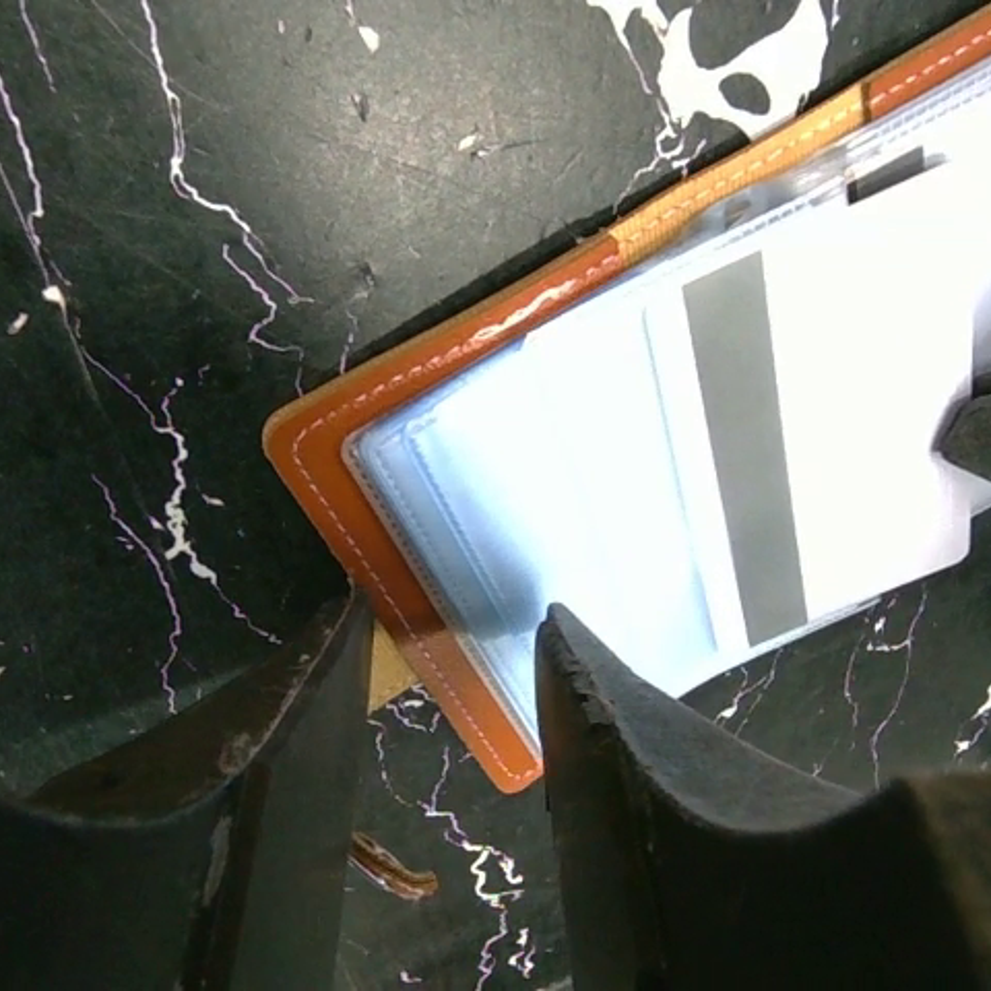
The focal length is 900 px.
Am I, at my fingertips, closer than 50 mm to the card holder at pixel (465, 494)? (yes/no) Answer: Yes.
